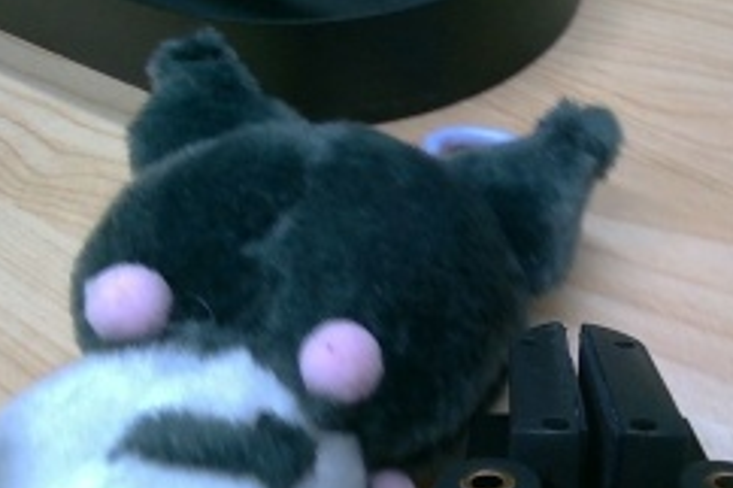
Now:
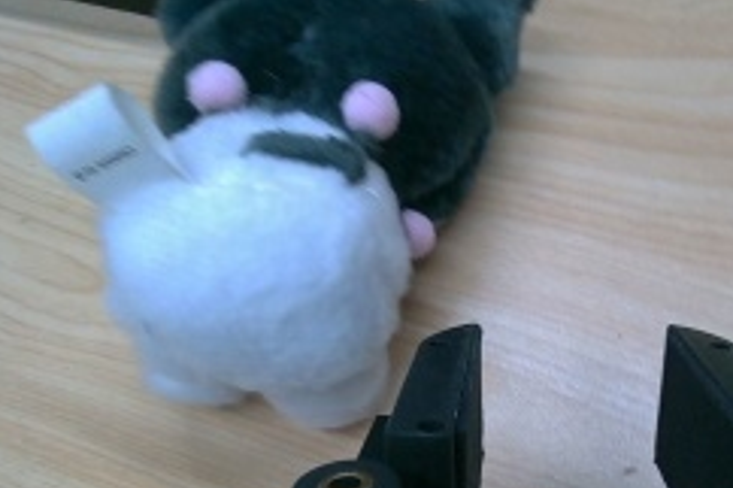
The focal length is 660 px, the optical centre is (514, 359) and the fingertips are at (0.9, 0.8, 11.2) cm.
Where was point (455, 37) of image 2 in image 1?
[492, 229]
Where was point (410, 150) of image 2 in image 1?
[396, 404]
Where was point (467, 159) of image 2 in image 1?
[482, 398]
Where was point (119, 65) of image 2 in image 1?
[108, 152]
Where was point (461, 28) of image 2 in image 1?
[504, 211]
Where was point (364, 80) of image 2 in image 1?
[338, 320]
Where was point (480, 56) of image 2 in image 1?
[523, 250]
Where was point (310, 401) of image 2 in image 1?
out of view
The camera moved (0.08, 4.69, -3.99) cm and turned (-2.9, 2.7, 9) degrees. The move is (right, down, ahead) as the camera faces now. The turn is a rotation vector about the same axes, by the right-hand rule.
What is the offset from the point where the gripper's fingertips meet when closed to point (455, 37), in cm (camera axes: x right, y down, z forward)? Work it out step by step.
Match in image 1: (492, 229)
Lens distortion: small
With the camera's turn undone = (492, 229) rotated by (2.9, -2.7, -9) degrees = (437, 201)
Disparity in y = 201 - 37 = 164 px
Pixels from centre = 201 - 359 = -158 px
Depth = (focal length · move down - pixels from centre · move ahead) / disparity = (660 · 4.69 - (-158) · (-3.99)) / 164 = (3095.4 - 630.42) / 164 = 2464.98 / 164 = 15.0 cm
Right of the camera = (x - centre x) · depth / focal length = (455 - 514) · 15.0 / 660 = -1.3 cm
Down from the camera = (y - centre y) · depth / focal length = (37 - 359) · 15.0 / 660 = -7.3 cm
From the fingertips = (right, down, depth) - fingertips = (-1.3, -7.3, 15.0) - (0.9, 0.8, 11.2) = (-2.2, -8.1, 3.8) cm
Would closing now pinch that exact spot? no
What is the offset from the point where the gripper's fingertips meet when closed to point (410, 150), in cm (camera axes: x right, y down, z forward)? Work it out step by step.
Match in image 1: (396, 404)
Lens distortion: small
With the camera's turn undone = (396, 404) rotated by (2.9, -2.7, -9) degrees = (370, 391)
Disparity in y = 391 - 150 = 241 px
Pixels from centre = 391 - 359 = 32 px
Depth = (focal length · move down - pixels from centre · move ahead) / disparity = (660 · 4.69 - 32 · (-3.99)) / 241 = (3095.4 - (-127.68)) / 241 = 3223.08 / 241 = 13.4 cm
Right of the camera = (x - centre x) · depth / focal length = (410 - 514) · 13.4 / 660 = -2.1 cm
Down from the camera = (y - centre y) · depth / focal length = (150 - 359) · 13.4 / 660 = -4.2 cm
From the fingertips = (right, down, depth) - fingertips = (-2.1, -4.2, 13.4) - (0.9, 0.8, 11.2) = (-3.0, -5.0, 2.2) cm
Would closing now pinch that exact spot? no
